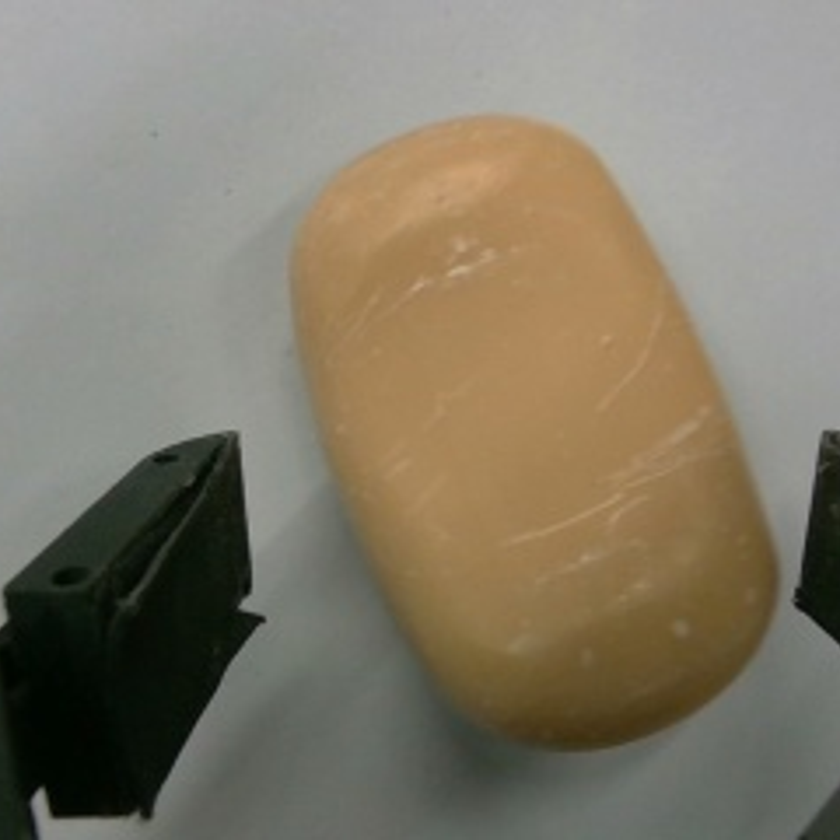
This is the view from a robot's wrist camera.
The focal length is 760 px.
The span of the tan bread roll from edge to edge is 5.3 cm.
Seen from the camera, the tan bread roll lies at a depth of 10.0 cm.
At its longest, the tan bread roll measures roughly 8.9 cm.
